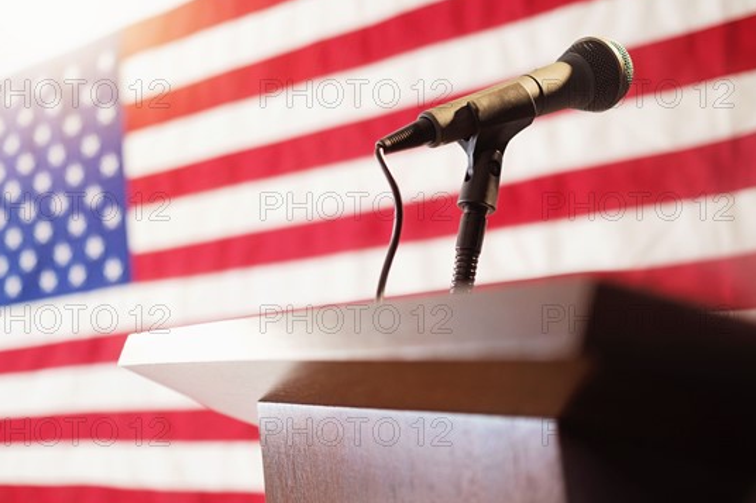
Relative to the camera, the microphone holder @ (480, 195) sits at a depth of 33.9in.
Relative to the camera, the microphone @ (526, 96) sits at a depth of 34.1in.
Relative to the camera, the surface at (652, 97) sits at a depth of 50.1in.
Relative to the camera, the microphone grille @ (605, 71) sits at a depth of 36.9in.
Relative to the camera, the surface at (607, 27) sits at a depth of 51.4in.
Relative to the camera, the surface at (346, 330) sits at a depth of 23.7in.
